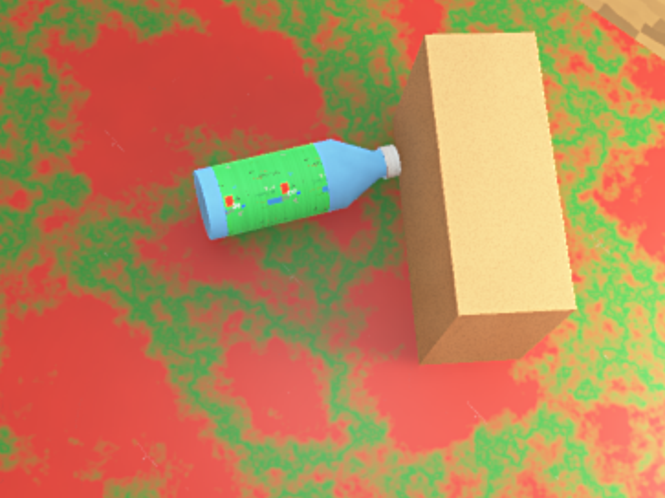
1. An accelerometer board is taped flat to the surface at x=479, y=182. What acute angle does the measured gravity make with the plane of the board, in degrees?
90
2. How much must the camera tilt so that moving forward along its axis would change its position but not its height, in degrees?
70
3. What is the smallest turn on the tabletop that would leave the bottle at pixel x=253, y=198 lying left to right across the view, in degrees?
17
